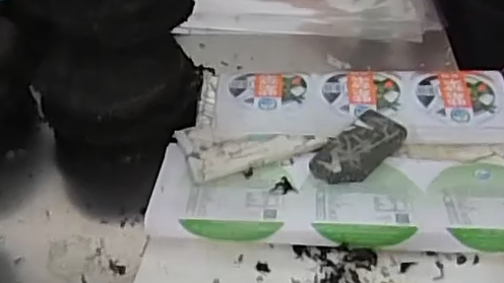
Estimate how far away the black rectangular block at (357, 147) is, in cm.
86.7
